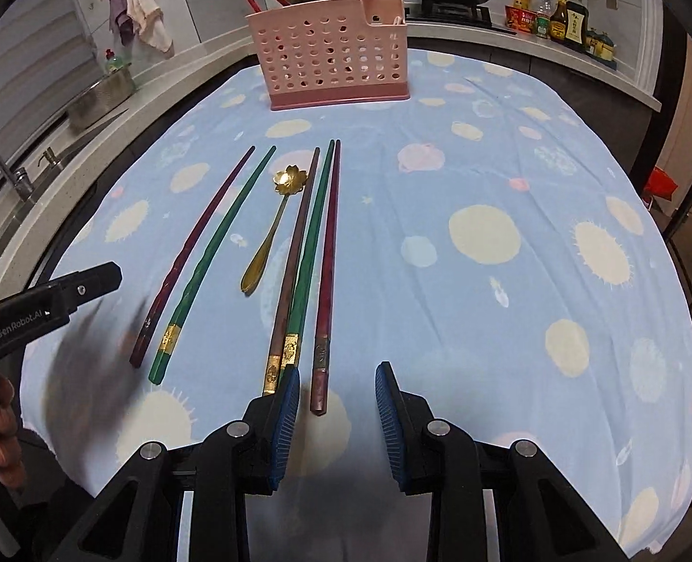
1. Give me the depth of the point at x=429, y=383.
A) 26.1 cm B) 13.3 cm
B
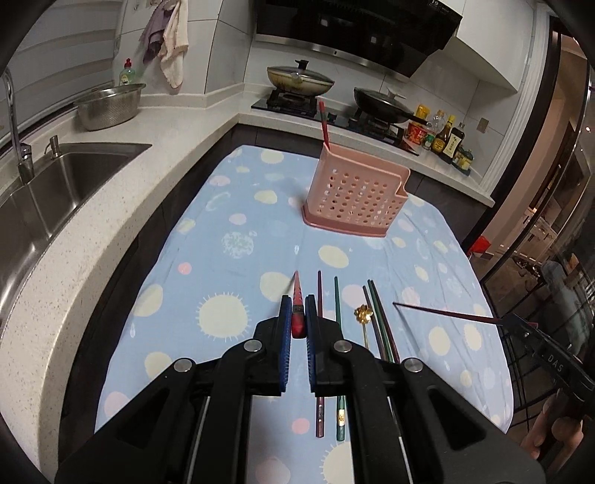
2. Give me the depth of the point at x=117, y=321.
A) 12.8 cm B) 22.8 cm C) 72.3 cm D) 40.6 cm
B
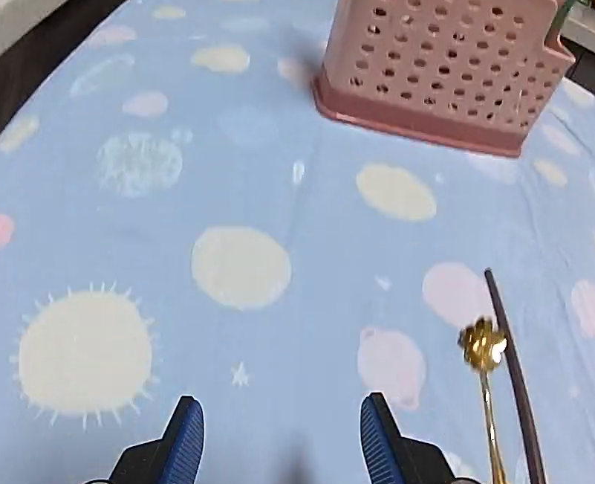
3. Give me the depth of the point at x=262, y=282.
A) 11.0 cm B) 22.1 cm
B
